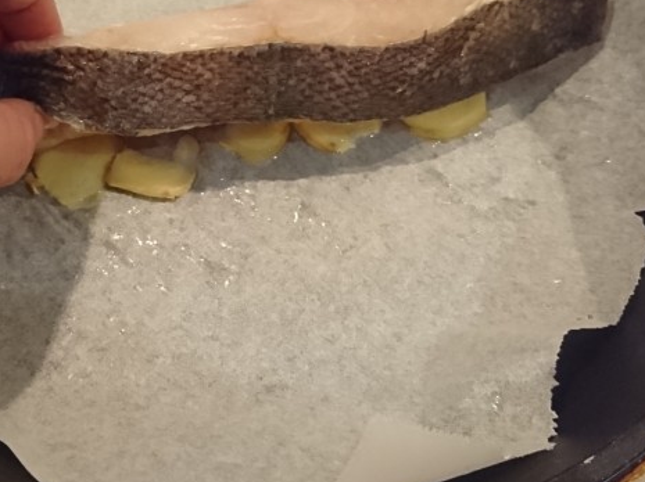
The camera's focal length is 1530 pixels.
If you stretched a string from the ginger slice at pixel <156, 171> straight to the cod fish steak at pixel <307, 53>, how long would it be? Answer: It's about 5 centimeters.
